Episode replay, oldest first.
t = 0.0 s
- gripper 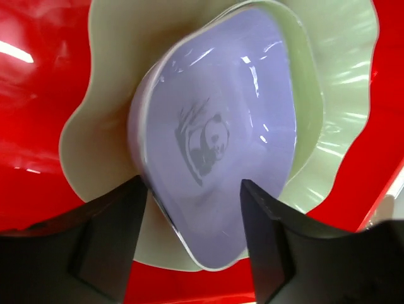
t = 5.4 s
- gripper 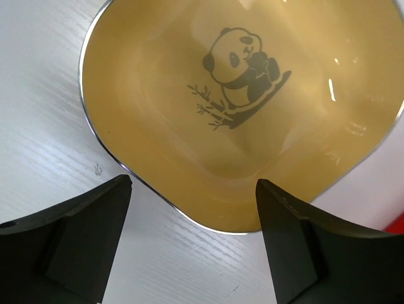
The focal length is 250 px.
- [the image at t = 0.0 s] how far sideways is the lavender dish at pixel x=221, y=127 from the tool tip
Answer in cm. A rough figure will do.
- 2 centimeters to the right
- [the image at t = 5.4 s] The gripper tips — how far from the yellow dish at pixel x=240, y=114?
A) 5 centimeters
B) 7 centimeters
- A) 5 centimeters
